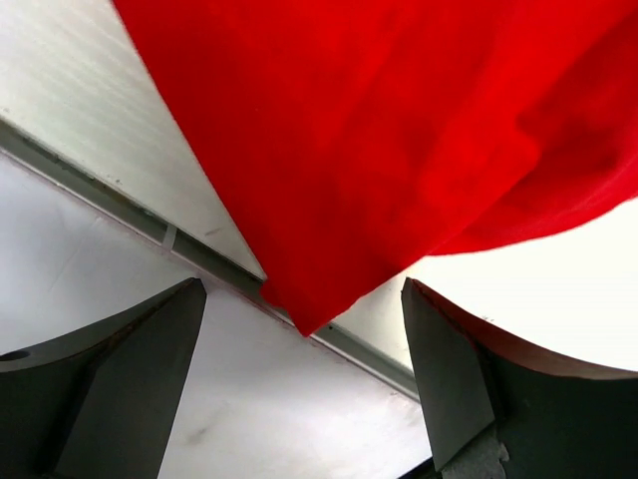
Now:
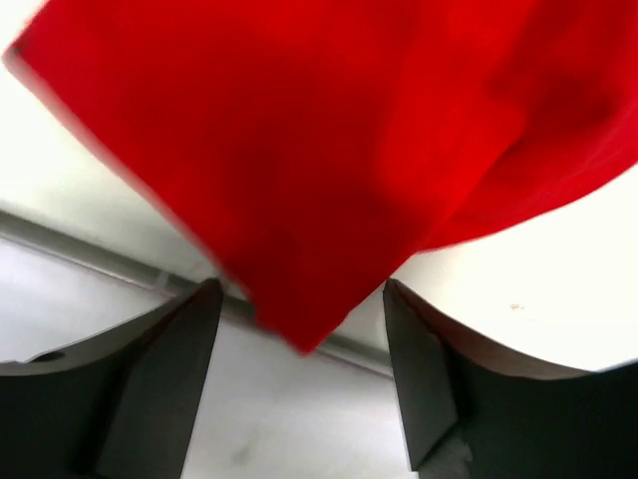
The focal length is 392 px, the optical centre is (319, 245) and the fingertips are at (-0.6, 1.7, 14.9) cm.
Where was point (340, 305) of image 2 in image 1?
[348, 293]
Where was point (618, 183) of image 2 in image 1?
[600, 222]
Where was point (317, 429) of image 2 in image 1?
[285, 414]
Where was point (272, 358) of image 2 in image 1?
[263, 337]
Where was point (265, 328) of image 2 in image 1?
[269, 304]
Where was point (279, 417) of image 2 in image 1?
[251, 400]
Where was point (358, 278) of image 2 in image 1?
[371, 271]
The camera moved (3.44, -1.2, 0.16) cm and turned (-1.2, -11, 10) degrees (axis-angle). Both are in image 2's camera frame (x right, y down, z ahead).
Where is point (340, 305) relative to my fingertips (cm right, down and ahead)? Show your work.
In image 1: (348, 293)
Lens distortion: small
Without the rotation = (348, 293) rotated by (1.2, 11, -10) degrees = (433, 274)
Shift in x = 433 - 340 = 93 px
Pixels from centre = 433 - 319 = 114 px
Depth = (focal length × move right - pixels from centre × move ahead) / shift = (392 × 3.44 - 114 × 0.16) / 93 = (1348.48 - 18.24) / 93 = 1330.24 / 93 = 14.3 cm
Right of the camera = (x - centre x) × depth / focal length = (340 - 319) × 14.3 / 392 = 0.8 cm
Down from the camera = (y - centre y) × depth / focal length = (305 - 245) × 14.3 / 392 = 2.2 cm
From the fingertips = (right, down, depth) - fingertips = (0.8, 2.2, 14.3) - (-0.6, 1.7, 14.9) = (1.4, 0.5, -0.6) cm
If I closed now, would that point be between the fingertips? yes
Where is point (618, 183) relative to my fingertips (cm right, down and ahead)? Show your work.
In image 1: (600, 222)
Lens distortion: small
Without the rotation = (600, 222) rotated by (1.2, 11, -10) degrees = (723, 144)
Shift in x = 723 - 618 = 105 px
Pixels from centre = 723 - 319 = 404 px
Depth = (focal length × move right - pixels from centre × move ahead) / shift = (392 × 3.44 - 404 × 0.16) / 105 = (1348.48 - 64.64) / 105 = 1283.84 / 105 = 12.2 cm
Right of the camera = (x - centre x) × depth / focal length = (618 - 319) × 12.2 / 392 = 9.3 cm
Down from the camera = (y - centre y) × depth / focal length = (183 - 245) × 12.2 / 392 = -1.9 cm
From the fingertips = (right, down, depth) - fingertips = (9.3, -1.9, 12.2) - (-0.6, 1.7, 14.9) = (9.9, -3.6, -2.7) cm
If I closed now, would that point be between the fingertips? no
